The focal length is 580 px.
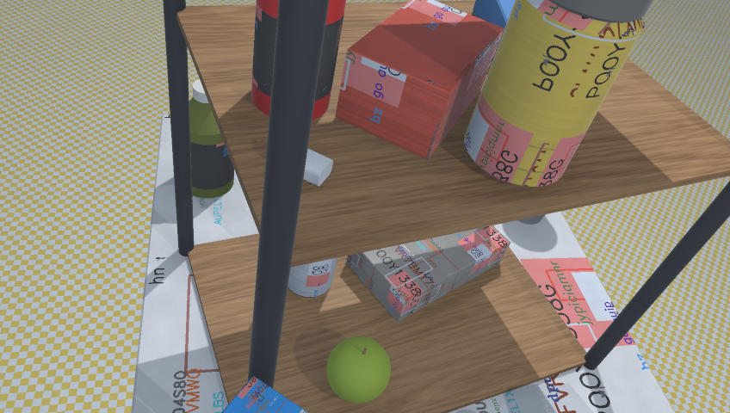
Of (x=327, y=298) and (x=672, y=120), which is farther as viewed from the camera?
(x=327, y=298)

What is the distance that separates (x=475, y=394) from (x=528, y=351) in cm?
8.9

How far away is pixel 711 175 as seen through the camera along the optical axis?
0.427 meters

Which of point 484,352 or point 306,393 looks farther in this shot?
point 484,352

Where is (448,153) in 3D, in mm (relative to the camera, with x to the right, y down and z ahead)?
(55, -35, 385)

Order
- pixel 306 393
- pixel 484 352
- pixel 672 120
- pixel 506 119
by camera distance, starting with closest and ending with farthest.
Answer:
pixel 506 119 < pixel 672 120 < pixel 306 393 < pixel 484 352

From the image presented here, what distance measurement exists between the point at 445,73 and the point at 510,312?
0.394m

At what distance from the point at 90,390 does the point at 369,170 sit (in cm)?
119.3

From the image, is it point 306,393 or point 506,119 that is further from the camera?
point 306,393

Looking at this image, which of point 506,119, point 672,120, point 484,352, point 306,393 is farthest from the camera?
point 484,352

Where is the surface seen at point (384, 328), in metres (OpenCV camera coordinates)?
(0.021, 0.131, 0.624)

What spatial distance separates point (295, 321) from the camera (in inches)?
24.01

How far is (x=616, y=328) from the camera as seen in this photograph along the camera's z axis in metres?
0.593

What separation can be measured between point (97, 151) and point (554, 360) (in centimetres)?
161.6

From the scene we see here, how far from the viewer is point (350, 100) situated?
0.376 meters

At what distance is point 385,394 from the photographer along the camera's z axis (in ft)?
1.867

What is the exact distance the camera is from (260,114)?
0.378 metres

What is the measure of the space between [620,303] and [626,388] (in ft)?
4.057

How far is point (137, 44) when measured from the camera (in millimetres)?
2284

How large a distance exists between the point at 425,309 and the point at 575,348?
173mm

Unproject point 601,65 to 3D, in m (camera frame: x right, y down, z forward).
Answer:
(0.125, -0.074, 0.307)

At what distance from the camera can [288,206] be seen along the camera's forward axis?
256mm

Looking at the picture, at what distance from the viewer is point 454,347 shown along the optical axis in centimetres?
62.3
